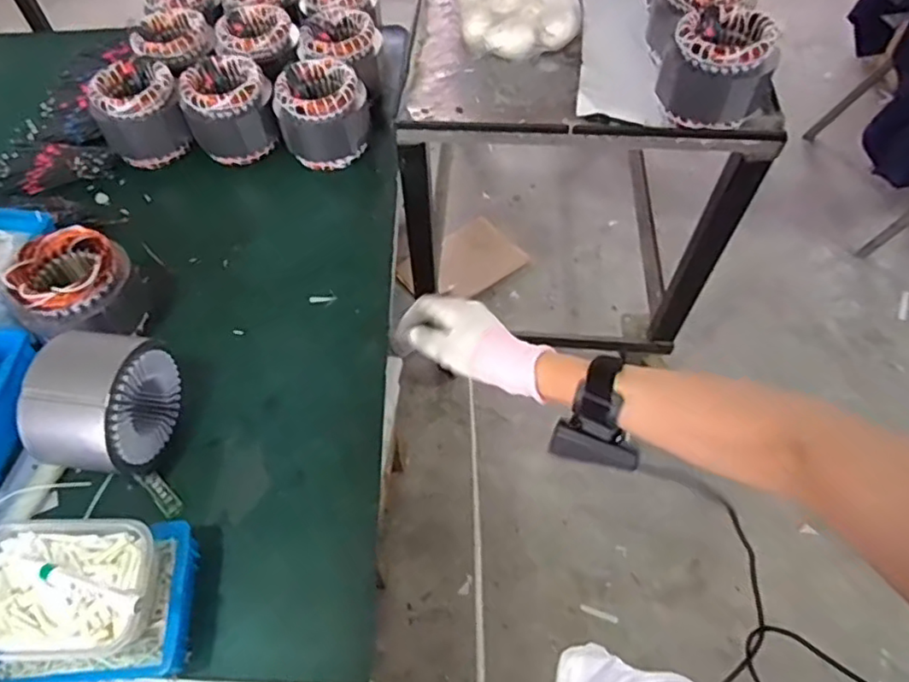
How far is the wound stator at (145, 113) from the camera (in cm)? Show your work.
Edge pixels: (121, 60), (152, 170)
Physical size ≈ 19.3 cm
Apparent size = sqrt((152 - 121)^2 + (170 - 60)^2) = 114 px
Focal length ≈ 600 px
Distance from the camera = focal length * physical size / apparent size = 600 * 19.3 / 114 = 101.6 cm
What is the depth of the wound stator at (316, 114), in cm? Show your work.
Edge pixels: (322, 58), (322, 171)
Physical size ≈ 18.9 cm
Apparent size = 171 - 58 = 113 px
Distance from the camera = focal length * physical size / apparent size = 600 * 18.9 / 113 = 100.4 cm
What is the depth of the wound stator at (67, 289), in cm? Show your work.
Edge pixels: (2, 281), (142, 281)
Physical size ≈ 18.7 cm
Apparent size = 142 - 2 = 140 px
Distance from the camera = focal length * physical size / apparent size = 600 * 18.7 / 140 = 80.1 cm
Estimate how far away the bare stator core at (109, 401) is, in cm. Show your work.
Edge pixels: (17, 401), (181, 401)
Physical size ≈ 18.9 cm
Apparent size = 181 - 17 = 164 px
Distance from the camera = focal length * physical size / apparent size = 600 * 18.9 / 164 = 69.1 cm
